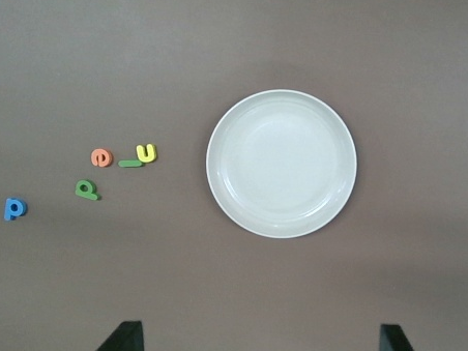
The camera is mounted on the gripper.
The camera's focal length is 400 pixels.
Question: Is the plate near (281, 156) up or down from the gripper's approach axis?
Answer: up

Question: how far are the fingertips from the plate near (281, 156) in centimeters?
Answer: approx. 40.0 cm

